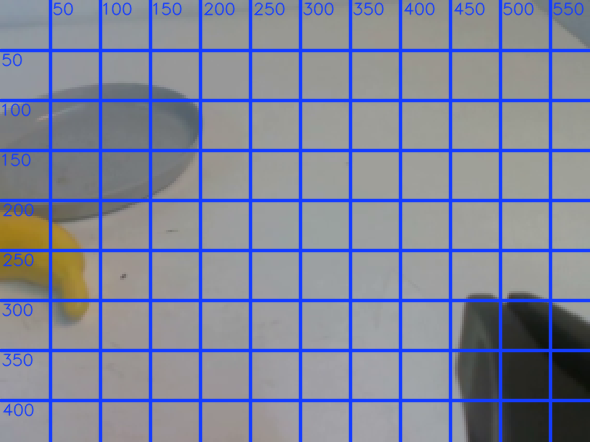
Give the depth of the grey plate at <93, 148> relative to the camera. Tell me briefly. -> It's 47.0 cm away.
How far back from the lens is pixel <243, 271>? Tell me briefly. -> It's about 35.0 cm away.
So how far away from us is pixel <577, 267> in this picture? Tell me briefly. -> Estimated at 34.2 cm.
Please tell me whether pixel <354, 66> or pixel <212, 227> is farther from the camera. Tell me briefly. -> pixel <354, 66>
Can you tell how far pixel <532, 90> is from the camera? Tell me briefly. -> Somewhere near 54.0 cm.
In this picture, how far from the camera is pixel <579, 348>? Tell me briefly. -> I'd say 9.1 cm.
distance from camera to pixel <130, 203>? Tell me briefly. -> 41.3 cm, roughly.
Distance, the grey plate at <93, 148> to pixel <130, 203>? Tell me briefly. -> Looks like 8.9 cm.
